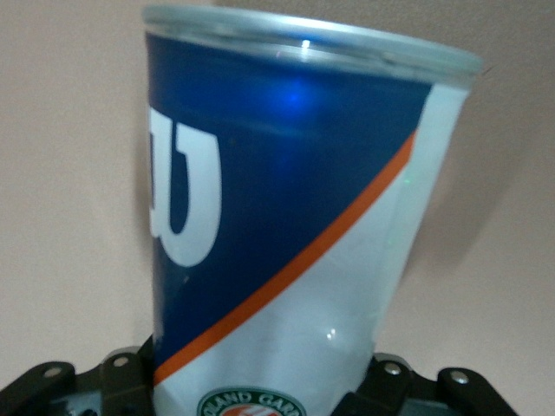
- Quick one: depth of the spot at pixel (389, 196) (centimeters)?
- About 9.1 centimeters.
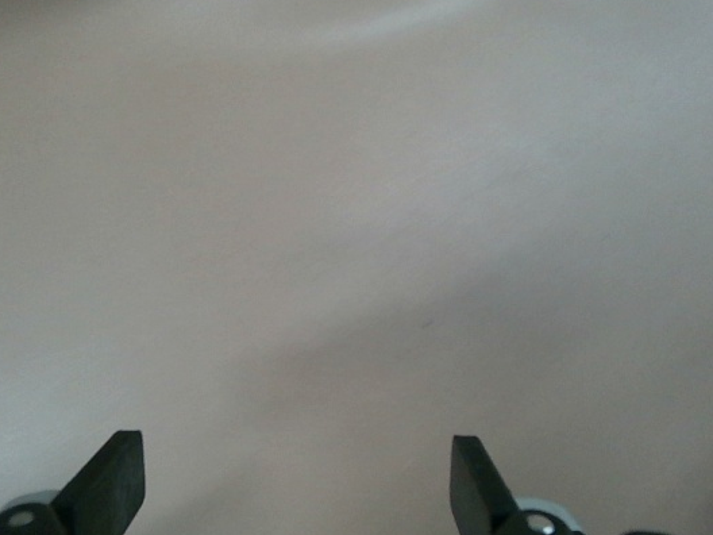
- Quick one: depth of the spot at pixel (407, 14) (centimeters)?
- About 36.2 centimeters.
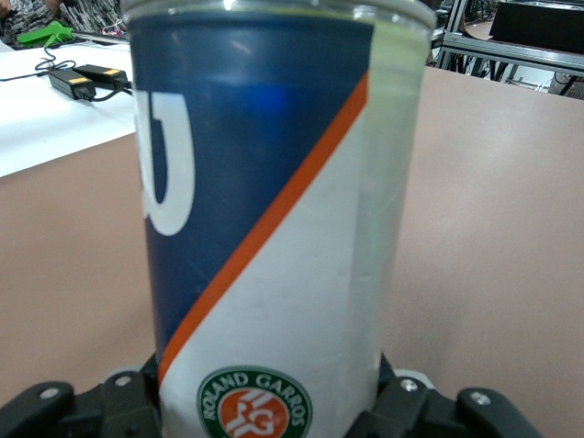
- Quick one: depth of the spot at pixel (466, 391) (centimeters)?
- About 10.4 centimeters.
